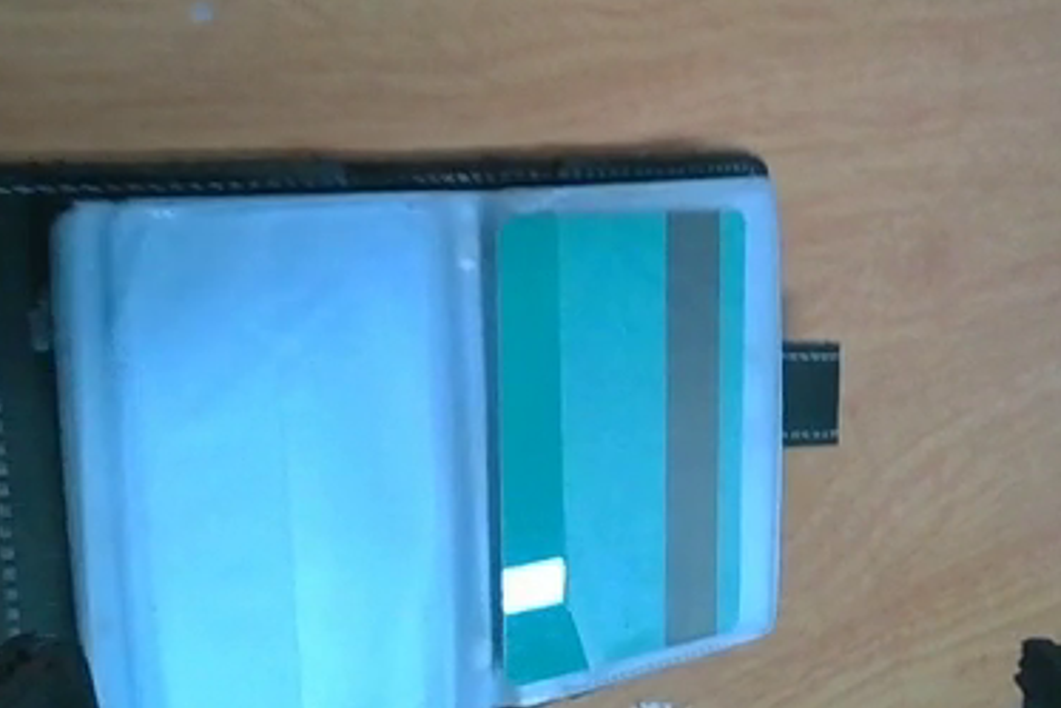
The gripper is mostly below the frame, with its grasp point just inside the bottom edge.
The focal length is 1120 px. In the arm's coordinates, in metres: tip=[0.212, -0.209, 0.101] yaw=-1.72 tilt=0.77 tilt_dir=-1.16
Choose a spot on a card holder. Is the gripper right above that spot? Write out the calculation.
Card holder: pixel (251, 462)
Spot straight below the gripper: (184, 506)
Offset right in the image ≈ 0.010 m
Offset up in the image ≈ 0.005 m
Image right, in the arm's axes = (cos(yaw), sin(yaw)) = (cos(-1.72), sin(-1.72)) = (-0.149, -0.989)
Image up, in the arm's axes = (-sin(yaw), cos(yaw)) = (0.989, -0.149)
Move = offset right * image right + offset up * image up = 0.010 * (-0.149, -0.989) + 0.005 * (0.989, -0.149) = (0.003, -0.011) m
Goal = tip + move = (0.212, -0.209) + (0.003, -0.011) = (0.215, -0.220) m
Length of the move = sqrt(0.003^2 + (-0.011)^2) = 0.011 m
Lined up (within 0.02 m)? 0.011 < 0.02, so yes
